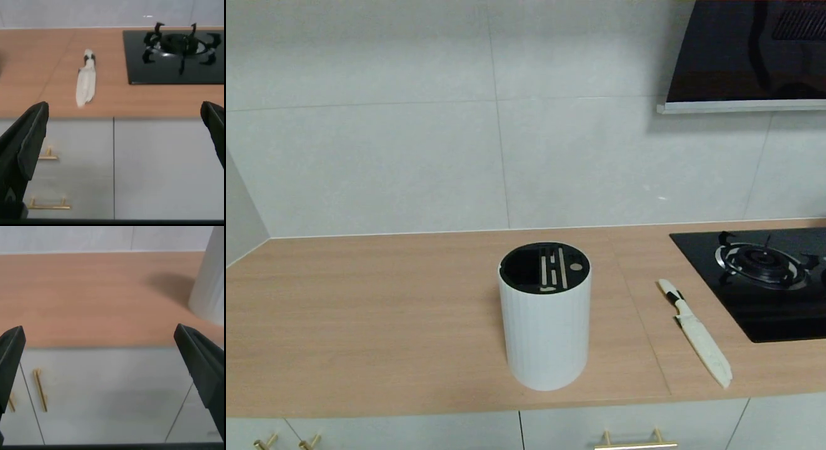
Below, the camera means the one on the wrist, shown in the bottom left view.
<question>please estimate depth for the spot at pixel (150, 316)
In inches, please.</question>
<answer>about 17.9 inches</answer>
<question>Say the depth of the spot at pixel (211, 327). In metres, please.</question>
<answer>about 0.434 metres</answer>
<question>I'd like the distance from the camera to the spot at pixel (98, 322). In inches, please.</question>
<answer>about 16.7 inches</answer>
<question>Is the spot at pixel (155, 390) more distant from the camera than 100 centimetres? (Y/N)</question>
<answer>N</answer>
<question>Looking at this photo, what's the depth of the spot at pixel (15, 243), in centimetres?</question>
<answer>about 79.7 centimetres</answer>
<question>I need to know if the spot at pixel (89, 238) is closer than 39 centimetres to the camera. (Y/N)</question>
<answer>N</answer>
